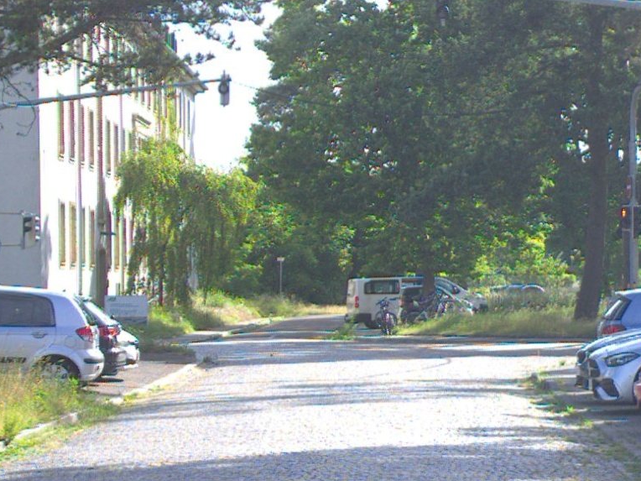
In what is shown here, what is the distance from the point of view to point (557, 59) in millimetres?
79442

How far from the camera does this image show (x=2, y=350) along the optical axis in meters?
38.6

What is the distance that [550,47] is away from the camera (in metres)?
79.5

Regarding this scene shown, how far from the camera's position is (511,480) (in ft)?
73.3

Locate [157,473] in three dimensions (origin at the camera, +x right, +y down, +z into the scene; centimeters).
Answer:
(-133, 188, 2332)

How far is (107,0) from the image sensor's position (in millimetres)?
56411

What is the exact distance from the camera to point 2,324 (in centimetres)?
3869

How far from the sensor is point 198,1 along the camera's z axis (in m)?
57.5

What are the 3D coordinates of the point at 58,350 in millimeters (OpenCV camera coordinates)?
(-3506, 1462, 38611)

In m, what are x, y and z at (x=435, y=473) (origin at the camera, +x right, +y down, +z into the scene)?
(0.92, 1.86, 23.07)

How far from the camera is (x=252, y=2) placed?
60328 millimetres

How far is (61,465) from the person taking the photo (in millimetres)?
25016
